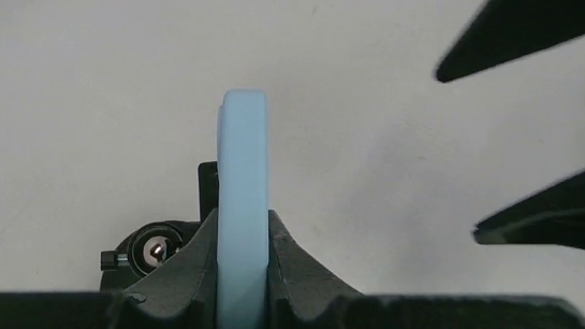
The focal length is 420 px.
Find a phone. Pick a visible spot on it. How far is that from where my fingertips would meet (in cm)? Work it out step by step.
Where the fingertips would meet: pixel (244, 218), depth ≈ 14.9 cm
Phone: pixel (243, 142), depth ≈ 11.8 cm
Forward = object depth − fingertip depth = 11.8 − 14.9 = -3.1 cm
Right of the fingertips ≈ 0.0 cm
Down from the fingertips ≈ -2.5 cm
Distance = √(forward² + right² + down²) = √((-3.1)² + 0.0² + (-2.5)²) = 4.0 cm
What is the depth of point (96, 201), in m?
0.40
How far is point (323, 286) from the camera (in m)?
0.08
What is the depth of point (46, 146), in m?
0.42
